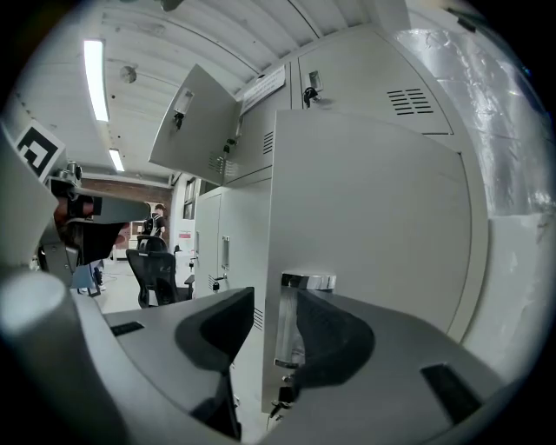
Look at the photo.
**Question:** Guess how far the spot at pixel [228, 307] is from the lens.
1) 3.6 centimetres 2) 6.6 centimetres
**Answer:** 2

**Question:** Please compute the straight-line distance between the spot at pixel [239, 176] and the spot at pixel [182, 192].
1) 1459.3 centimetres 2) 406.7 centimetres 3) 953.2 centimetres 4) 622.6 centimetres
**Answer:** 2

**Question:** What distance is the spot at pixel [180, 315] from the camera at?
1) 4.5 centimetres 2) 2.4 centimetres 3) 1.3 centimetres 4) 0.7 centimetres
**Answer:** 1

**Question:** Tell me if the spot at pixel [224, 171] is nearer to the camera than 18 centimetres.
1) Yes 2) No
**Answer:** 2

**Question:** Along the viewing direction, how far away is the spot at pixel [182, 192]?
1) 183.0 centimetres 2) 336.5 centimetres
**Answer:** 2

